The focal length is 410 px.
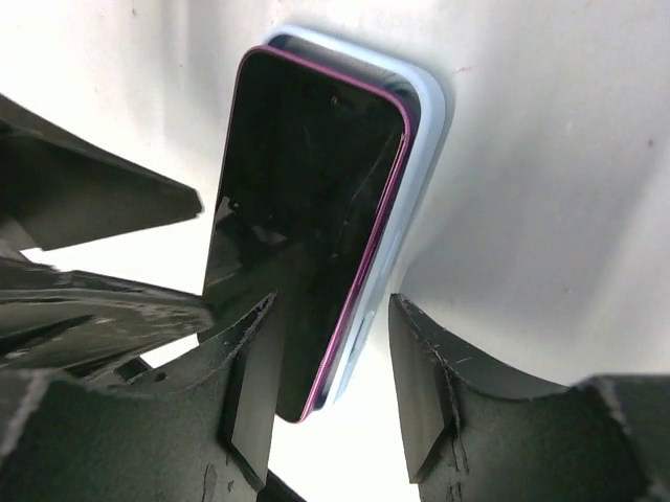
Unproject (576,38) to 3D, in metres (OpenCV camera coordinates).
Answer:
(0.059, -0.053, 0.100)

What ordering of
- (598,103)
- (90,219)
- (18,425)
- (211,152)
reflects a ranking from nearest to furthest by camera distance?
(18,425) < (598,103) < (90,219) < (211,152)

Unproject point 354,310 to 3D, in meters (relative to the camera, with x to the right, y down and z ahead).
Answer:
(0.005, 0.021, 0.152)

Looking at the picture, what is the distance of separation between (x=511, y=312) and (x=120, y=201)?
14.8 cm

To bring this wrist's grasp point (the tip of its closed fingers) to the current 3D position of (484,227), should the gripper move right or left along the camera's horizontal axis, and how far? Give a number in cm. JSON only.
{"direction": "right", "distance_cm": 4.6}

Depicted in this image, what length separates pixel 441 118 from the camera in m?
0.124

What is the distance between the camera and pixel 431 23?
12.0 centimetres

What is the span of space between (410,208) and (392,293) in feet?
0.100

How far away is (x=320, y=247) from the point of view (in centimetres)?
14.7

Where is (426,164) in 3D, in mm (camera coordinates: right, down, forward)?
(28, -28, 130)

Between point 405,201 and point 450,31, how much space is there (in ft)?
0.168

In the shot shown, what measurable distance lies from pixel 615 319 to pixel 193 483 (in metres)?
0.111

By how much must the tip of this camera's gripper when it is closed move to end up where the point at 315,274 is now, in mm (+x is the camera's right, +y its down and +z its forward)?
(-8, -9, 3)

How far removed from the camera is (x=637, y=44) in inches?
3.69

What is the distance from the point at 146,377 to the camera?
7.5 cm

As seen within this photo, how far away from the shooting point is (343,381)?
0.179 metres

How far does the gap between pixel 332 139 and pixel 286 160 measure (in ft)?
0.071

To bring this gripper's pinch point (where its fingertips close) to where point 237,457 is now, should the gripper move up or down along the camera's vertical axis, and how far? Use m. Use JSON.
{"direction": "down", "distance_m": 0.024}

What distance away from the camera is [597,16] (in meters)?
0.097

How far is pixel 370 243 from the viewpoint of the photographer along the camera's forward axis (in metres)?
0.135

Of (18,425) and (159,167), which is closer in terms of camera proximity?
(18,425)

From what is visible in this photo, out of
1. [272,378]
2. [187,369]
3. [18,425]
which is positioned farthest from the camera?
[272,378]

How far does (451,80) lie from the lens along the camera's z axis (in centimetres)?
12.1

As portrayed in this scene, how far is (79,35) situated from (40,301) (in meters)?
0.212

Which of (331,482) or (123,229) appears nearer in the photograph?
(123,229)

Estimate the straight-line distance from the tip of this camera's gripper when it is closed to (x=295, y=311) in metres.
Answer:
0.023

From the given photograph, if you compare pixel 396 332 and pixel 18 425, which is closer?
pixel 18 425
